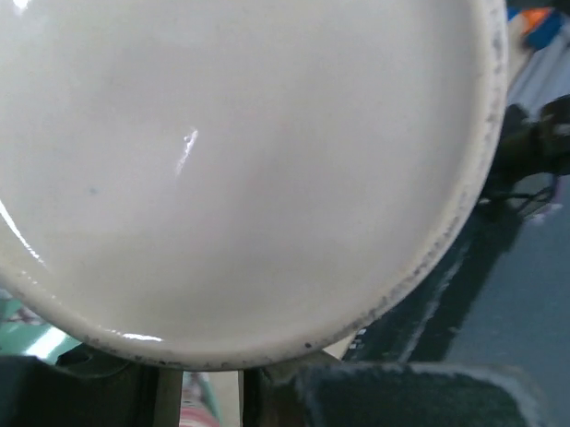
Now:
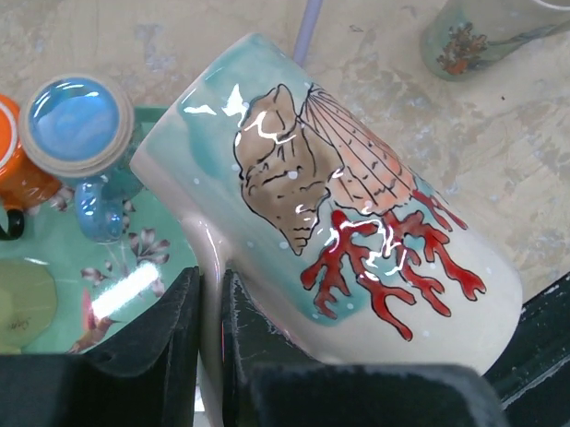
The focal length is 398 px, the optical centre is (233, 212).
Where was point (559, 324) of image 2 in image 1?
[407, 303]
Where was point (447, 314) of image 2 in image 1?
out of view
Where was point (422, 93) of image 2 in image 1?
hidden
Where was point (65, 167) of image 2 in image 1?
out of view
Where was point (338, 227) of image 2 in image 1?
out of view
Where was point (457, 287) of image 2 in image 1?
out of view
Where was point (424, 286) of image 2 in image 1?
out of view
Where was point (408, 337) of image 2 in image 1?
out of view
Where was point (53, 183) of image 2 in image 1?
out of view
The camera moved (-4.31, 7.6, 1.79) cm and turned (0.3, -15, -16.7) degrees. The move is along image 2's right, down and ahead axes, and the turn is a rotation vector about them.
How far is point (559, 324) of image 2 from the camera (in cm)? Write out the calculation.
Same point in image 1: (407, 303)
Lens distortion: small
With the camera's turn undone = (407, 303) rotated by (-0.3, 15, 16.7) degrees = (507, 390)
Shift in y = 390 - 324 = 66 px
Pixels from centre = 390 - 212 = 178 px
Depth = (focal length * move down - pixels from centre * move ahead) / shift = (398 * 7.6 - 178 * 1.79) / 66 = (3024.8 - 318.62) / 66 = 2706.18 / 66 = 41.0 cm
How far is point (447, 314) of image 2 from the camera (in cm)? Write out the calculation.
Same point in image 1: out of view, so can't triangulate
Depth ≈ 12.9 cm
